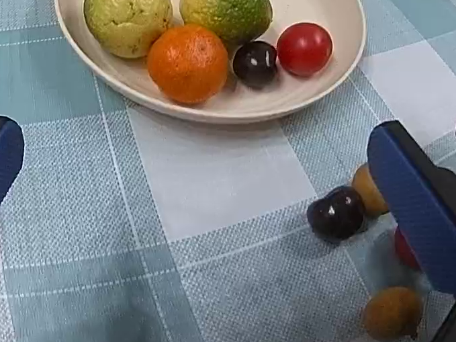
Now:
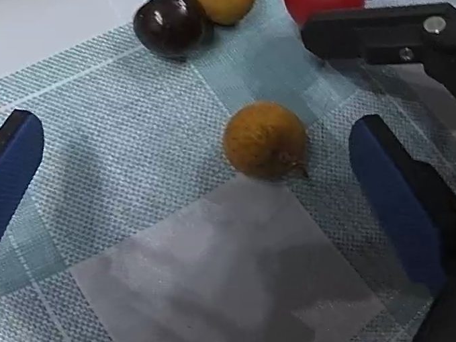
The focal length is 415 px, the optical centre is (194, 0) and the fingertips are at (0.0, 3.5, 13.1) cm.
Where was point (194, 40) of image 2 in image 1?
[354, 232]
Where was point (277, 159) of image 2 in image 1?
[404, 330]
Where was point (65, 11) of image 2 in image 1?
[243, 184]
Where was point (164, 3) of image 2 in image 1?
[337, 200]
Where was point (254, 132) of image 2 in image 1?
[395, 313]
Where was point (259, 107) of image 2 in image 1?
[399, 292]
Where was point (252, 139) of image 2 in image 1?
[393, 317]
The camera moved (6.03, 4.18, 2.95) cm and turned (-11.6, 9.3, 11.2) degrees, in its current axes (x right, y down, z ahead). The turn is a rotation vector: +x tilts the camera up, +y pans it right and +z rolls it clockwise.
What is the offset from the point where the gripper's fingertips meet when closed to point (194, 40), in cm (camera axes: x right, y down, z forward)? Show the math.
Match in image 1: (354, 232)
Lens distortion: too large to triangulate
Depth: about 15.2 cm
Right of the camera = (x - centre x) * depth / focal length = (194 - 194) * 15.2 / 415 = 0.0 cm
Down from the camera = (y - centre y) * depth / focal length = (40 - 0) * 15.2 / 415 = 1.5 cm
From the fingertips = (right, down, depth) - fingertips = (0.0, 1.5, 15.2) - (0.0, 3.5, 13.1) = (0.0, -2.0, 2.1) cm
Between the fingers? no
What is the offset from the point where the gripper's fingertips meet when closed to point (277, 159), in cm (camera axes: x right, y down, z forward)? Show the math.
Match in image 1: (404, 330)
Lens distortion: too large to triangulate
Depth: about 11.9 cm
Right of the camera: about 2.6 cm
Down from the camera: about 4.9 cm
From the fingertips = (right, down, depth) - fingertips = (2.6, 4.9, 11.9) - (0.0, 3.5, 13.1) = (2.6, 1.4, -1.2) cm
Between the fingers? maybe
